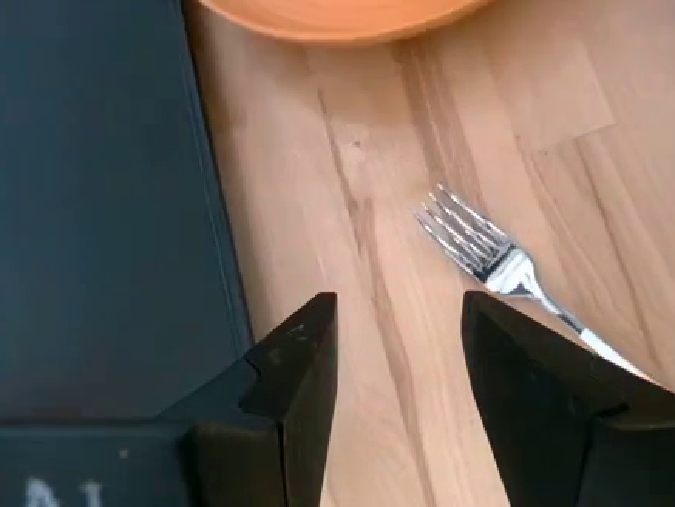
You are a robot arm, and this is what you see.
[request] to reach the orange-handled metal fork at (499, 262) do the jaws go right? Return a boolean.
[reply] true
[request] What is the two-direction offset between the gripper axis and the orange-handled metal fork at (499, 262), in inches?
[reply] Move 2.3 in right and 1.6 in down.
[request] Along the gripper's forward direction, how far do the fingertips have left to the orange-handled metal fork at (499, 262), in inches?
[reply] Estimated 5.1 in.
